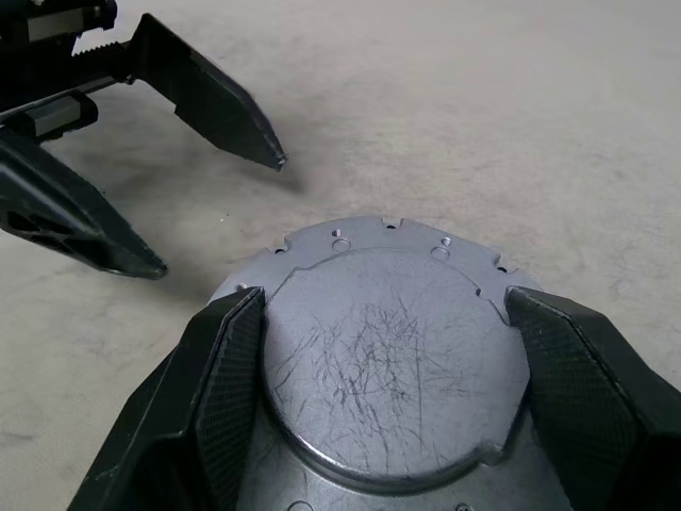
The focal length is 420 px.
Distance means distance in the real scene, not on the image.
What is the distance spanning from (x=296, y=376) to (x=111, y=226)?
0.204 feet

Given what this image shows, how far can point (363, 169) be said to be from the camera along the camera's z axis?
0.564 feet

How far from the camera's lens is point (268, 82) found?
21.5 cm

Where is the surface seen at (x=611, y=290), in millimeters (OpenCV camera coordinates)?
(88, 11, 132)

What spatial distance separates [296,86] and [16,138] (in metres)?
0.135

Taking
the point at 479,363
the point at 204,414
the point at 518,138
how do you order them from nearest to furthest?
the point at 204,414 → the point at 479,363 → the point at 518,138

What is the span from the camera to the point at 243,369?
0.081 meters

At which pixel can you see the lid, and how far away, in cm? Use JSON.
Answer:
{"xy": [394, 363], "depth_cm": 9.0}

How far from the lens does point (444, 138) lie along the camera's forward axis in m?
0.187

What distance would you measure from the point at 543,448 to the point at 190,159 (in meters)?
0.153

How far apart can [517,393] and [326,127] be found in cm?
14.2

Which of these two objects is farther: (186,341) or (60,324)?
(60,324)

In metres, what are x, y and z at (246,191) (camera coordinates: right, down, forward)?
(-0.033, -0.024, 0.161)

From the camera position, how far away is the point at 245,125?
0.156 metres

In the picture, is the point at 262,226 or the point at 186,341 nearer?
the point at 186,341

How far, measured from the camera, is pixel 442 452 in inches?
3.03

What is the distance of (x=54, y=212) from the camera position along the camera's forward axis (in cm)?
10.4

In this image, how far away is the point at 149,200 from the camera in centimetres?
15.5
